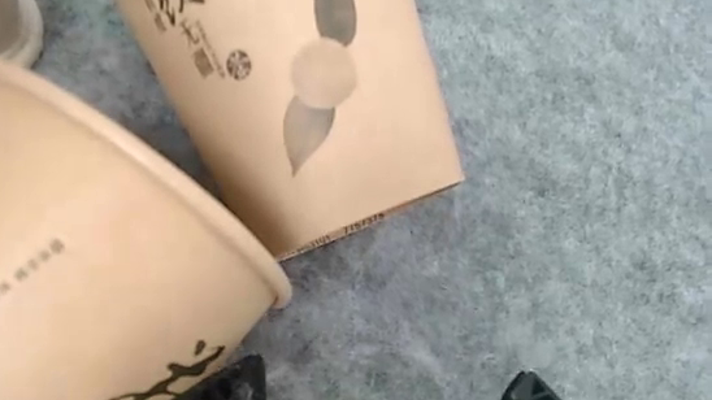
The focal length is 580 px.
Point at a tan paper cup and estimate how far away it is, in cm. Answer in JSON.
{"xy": [298, 75], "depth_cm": 11.4}
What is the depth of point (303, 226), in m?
0.12
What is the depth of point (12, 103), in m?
0.09
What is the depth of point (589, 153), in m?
0.20
